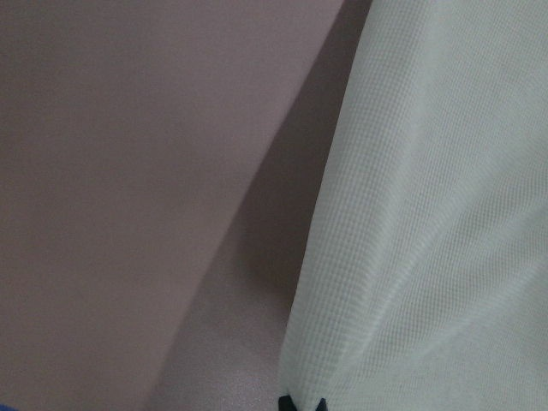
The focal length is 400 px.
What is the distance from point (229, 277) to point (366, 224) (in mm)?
83

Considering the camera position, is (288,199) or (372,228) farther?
(288,199)

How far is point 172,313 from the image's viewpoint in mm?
210

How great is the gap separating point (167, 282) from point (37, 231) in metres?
0.068

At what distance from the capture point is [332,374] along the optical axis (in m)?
0.150

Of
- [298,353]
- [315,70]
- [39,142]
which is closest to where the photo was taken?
[298,353]

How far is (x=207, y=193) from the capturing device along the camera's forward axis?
0.691 ft

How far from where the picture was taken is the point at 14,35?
0.632 ft

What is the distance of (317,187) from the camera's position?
0.724 feet

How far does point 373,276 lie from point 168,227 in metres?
0.107

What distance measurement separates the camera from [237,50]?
0.690 feet

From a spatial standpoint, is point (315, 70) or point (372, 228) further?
point (315, 70)

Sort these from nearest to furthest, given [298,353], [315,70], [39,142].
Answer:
[298,353] → [39,142] → [315,70]

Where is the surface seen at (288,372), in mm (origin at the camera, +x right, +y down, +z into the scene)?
(5, 63, 152)

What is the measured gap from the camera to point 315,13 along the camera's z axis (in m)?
0.217

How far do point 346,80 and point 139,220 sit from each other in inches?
5.31

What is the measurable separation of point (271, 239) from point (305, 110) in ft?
0.240

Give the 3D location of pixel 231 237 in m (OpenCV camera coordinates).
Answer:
(-0.023, 0.016, 0.214)

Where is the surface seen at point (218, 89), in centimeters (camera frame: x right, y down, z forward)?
(-2.9, -6.2, 21.0)

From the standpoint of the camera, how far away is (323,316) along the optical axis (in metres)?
0.156

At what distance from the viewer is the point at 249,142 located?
21.3 cm

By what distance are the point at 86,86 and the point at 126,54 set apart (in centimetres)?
2.5

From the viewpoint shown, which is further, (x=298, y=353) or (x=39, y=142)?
(x=39, y=142)
